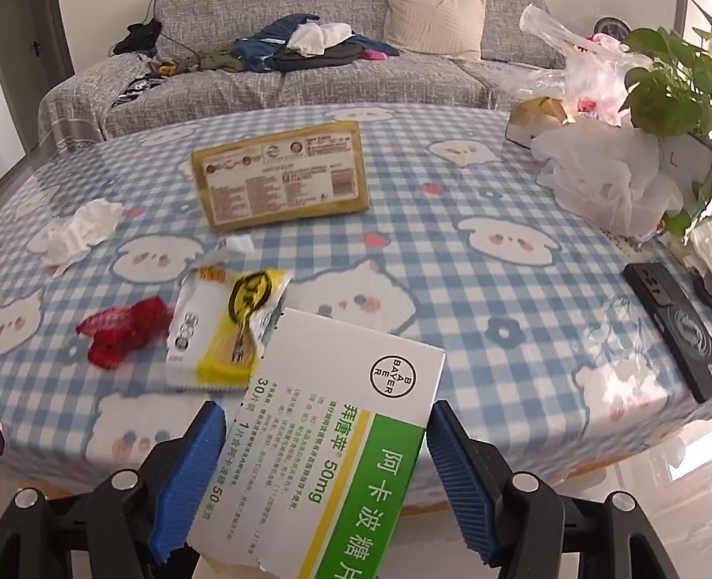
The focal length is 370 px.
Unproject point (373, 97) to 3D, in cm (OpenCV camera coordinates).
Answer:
(6.2, -60.0, 103.5)

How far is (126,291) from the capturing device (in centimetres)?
28.0

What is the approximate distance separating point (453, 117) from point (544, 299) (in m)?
0.429

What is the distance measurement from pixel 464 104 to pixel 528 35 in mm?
857

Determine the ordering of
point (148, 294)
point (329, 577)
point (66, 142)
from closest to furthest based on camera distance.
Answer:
1. point (329, 577)
2. point (148, 294)
3. point (66, 142)

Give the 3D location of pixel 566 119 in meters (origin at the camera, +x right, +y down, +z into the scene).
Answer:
(0.340, -0.276, 0.472)

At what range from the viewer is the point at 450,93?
1.044 m

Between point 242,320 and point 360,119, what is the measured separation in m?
0.439

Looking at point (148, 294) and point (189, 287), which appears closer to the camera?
point (189, 287)

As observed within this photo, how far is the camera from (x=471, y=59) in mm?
1311

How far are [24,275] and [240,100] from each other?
2.940 ft

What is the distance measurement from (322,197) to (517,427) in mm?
252

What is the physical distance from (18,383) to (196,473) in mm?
276

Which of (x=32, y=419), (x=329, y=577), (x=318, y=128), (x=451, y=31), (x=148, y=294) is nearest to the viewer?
(x=329, y=577)

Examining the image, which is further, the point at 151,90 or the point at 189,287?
the point at 151,90

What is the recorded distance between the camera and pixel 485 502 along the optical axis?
67mm

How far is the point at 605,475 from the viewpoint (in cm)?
59.2

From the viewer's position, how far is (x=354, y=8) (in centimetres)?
127.2

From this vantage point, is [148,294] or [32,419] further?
[148,294]

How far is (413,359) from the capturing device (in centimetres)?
12.0

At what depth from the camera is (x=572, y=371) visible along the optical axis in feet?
0.762

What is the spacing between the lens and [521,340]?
0.827ft

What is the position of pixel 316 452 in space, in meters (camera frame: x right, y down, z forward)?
(-0.011, 0.049, 0.102)
